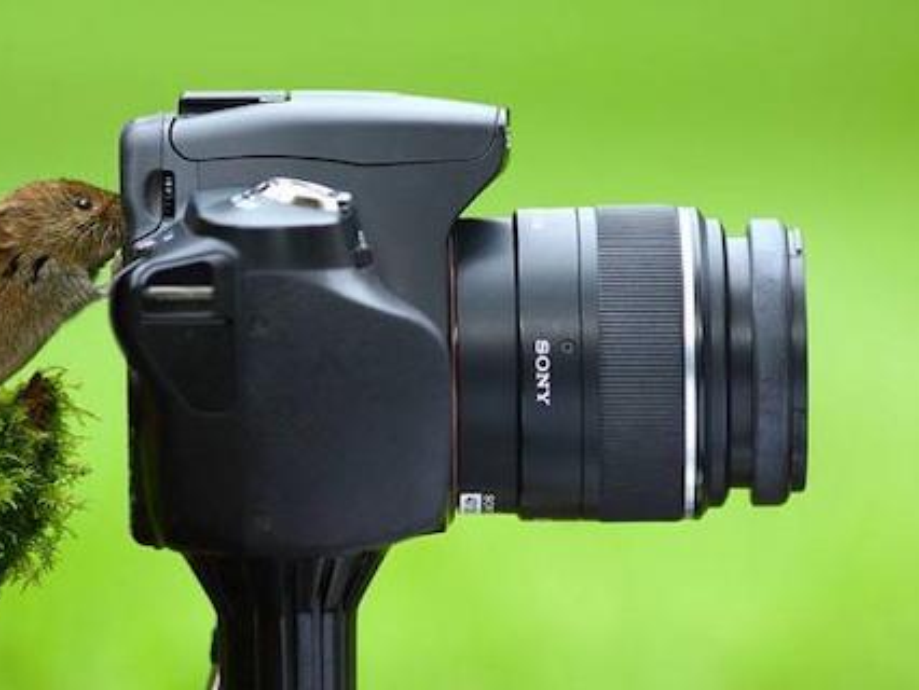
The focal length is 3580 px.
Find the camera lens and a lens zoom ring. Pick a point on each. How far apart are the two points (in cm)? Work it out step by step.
Camera lens: pixel (626, 363), depth: about 79.4 cm
Lens zoom ring: pixel (641, 363), depth: about 79.4 cm
Difference in the image plane: about 0.3 cm
Depth difference = 79.4 - 79.4 = 0.0 cm
Straight-line distance = sqrt(difference in the image plane^2 + depth difference^2) = sqrt(0.3^2 + 0.0^2) = 0.3 cm
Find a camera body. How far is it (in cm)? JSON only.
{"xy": [294, 318], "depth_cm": 74.4}
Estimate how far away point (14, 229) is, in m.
0.85
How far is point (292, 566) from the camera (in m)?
0.78
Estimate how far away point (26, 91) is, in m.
1.12
